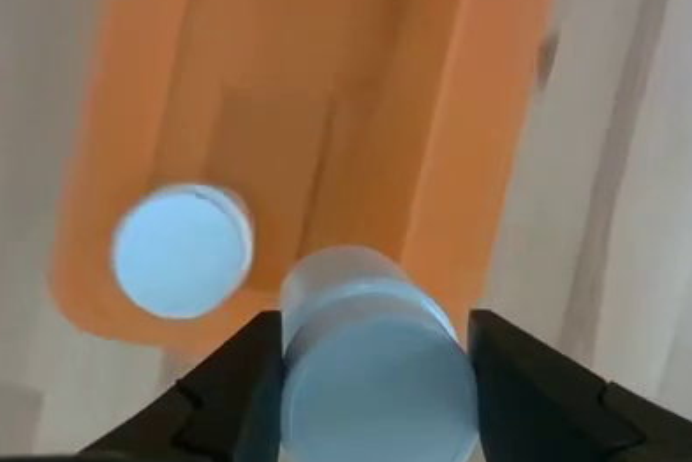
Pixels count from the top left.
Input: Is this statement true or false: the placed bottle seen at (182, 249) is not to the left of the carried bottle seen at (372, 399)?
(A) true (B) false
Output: B
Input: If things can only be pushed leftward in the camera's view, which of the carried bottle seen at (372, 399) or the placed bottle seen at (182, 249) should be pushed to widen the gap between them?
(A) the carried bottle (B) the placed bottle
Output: B
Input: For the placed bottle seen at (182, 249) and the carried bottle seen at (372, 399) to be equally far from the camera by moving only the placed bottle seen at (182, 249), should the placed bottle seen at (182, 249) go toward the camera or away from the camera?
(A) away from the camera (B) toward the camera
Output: B
